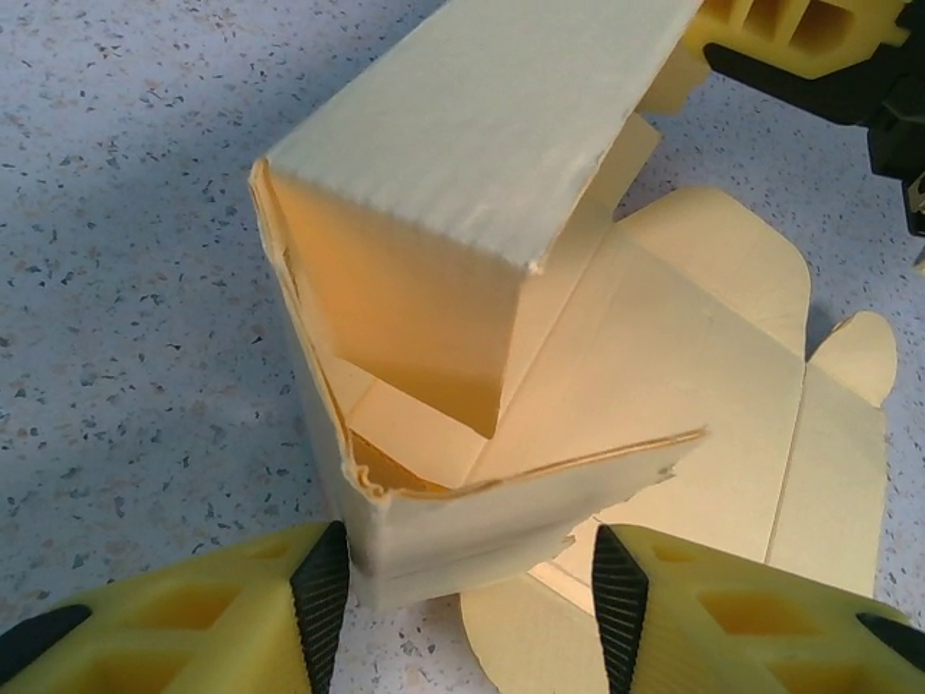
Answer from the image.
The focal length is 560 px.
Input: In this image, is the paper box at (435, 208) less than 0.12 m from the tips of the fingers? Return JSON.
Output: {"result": true}
